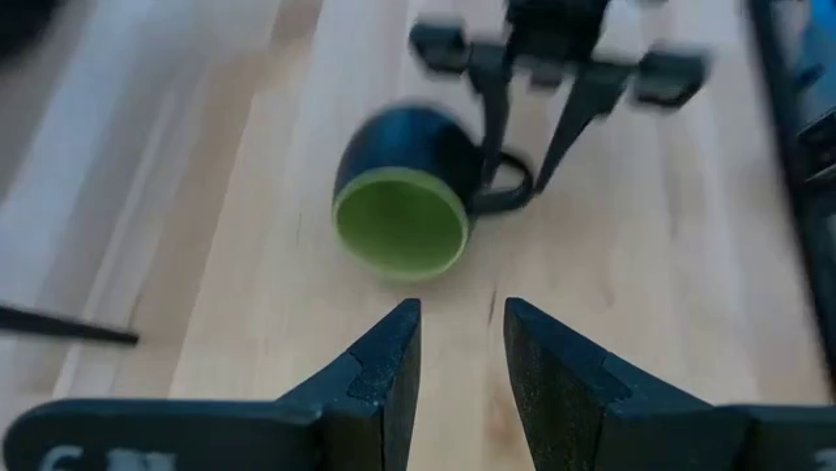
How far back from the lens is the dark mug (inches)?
11.4 in

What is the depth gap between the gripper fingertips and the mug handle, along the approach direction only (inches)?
6.7 in

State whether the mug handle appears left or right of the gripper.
right

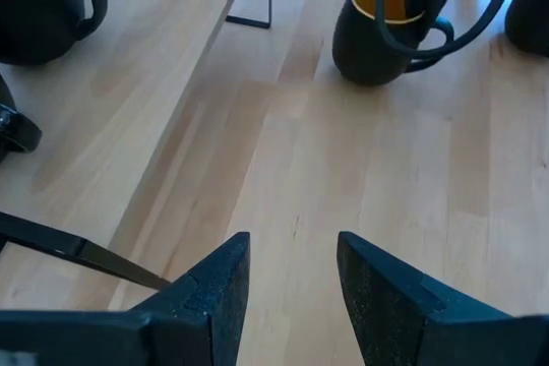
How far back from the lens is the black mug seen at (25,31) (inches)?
9.5 in

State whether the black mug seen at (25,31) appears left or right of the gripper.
left

